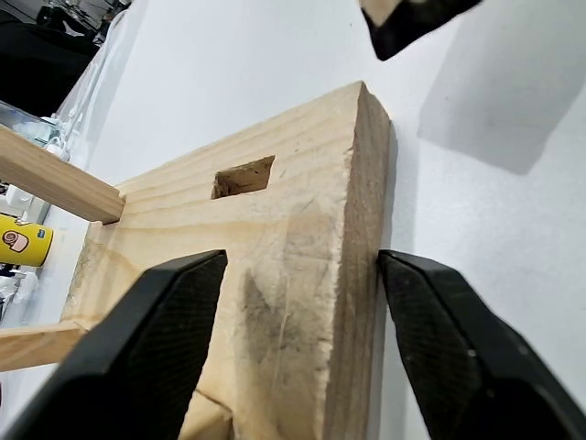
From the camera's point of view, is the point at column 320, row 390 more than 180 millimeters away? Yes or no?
no
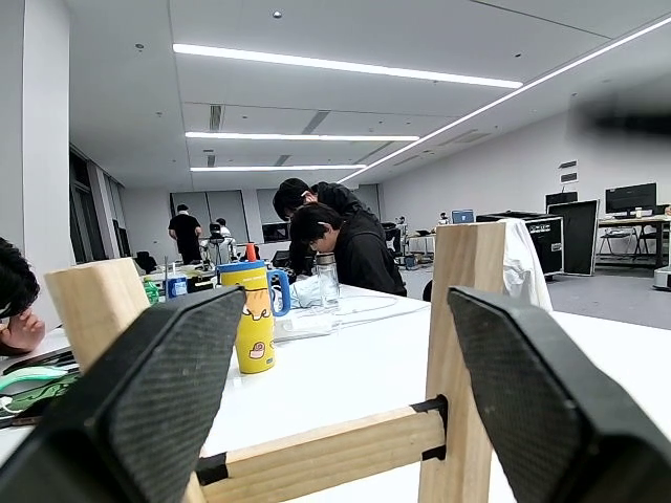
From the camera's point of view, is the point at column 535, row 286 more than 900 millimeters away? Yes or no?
yes
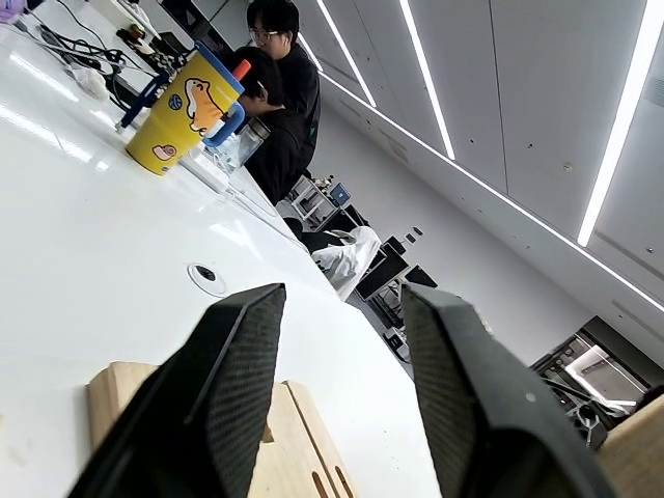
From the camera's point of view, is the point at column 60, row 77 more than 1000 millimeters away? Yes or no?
no
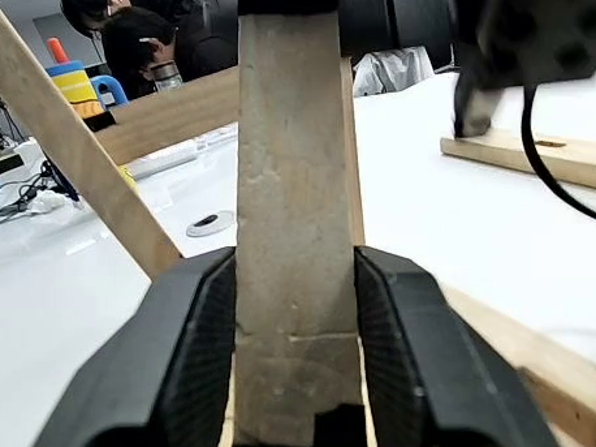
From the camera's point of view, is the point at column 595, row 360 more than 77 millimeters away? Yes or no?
yes
